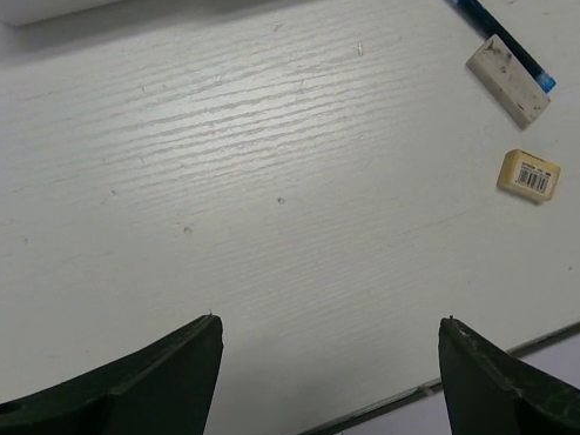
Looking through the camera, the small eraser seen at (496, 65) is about 271mm away.
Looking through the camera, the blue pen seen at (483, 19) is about 273mm away.
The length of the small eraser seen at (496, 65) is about 54mm.
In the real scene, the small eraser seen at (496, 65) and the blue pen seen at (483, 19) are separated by 29mm, point to point.
